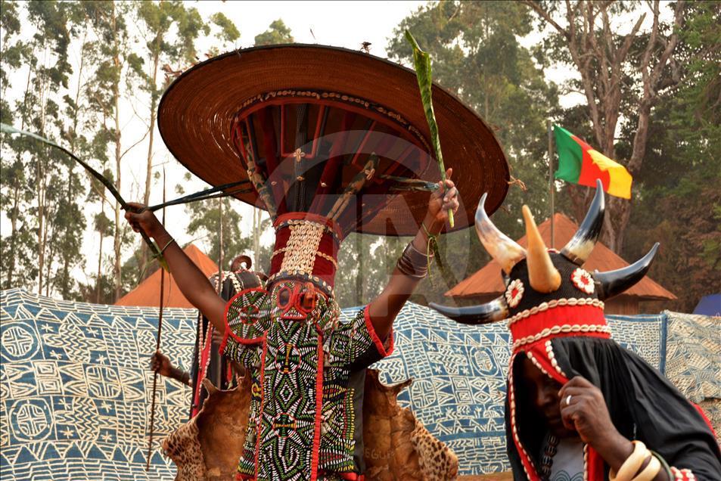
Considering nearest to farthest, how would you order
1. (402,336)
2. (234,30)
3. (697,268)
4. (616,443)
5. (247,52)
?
(616,443) → (247,52) → (402,336) → (697,268) → (234,30)

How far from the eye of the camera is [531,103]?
3353 centimetres

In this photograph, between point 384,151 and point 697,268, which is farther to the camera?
point 697,268

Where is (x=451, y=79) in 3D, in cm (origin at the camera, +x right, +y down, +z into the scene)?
(429, -760, 3634)

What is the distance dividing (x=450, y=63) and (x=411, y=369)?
29.4 metres

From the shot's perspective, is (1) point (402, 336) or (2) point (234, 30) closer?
(1) point (402, 336)

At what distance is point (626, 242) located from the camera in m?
29.1

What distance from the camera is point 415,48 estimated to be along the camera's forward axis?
8.76 feet

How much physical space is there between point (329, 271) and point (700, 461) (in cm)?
190

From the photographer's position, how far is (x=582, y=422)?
2.10 metres

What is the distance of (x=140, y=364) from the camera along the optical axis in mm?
8117

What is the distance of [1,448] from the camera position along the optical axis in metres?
6.92

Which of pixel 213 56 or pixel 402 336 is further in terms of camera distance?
pixel 402 336

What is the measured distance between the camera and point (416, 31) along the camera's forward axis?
125 ft

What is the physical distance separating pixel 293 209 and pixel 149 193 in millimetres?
24664

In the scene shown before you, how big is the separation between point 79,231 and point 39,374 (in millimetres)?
23787

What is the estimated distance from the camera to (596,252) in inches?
675

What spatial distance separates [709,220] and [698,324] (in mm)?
14156

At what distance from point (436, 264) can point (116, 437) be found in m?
5.38

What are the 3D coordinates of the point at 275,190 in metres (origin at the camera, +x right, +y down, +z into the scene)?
(-0.41, -0.24, 3.72)

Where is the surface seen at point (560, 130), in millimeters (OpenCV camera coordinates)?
(3620, -1995, 13930)

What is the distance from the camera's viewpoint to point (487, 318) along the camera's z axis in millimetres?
2680

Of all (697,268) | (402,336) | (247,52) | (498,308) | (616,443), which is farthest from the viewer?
(697,268)
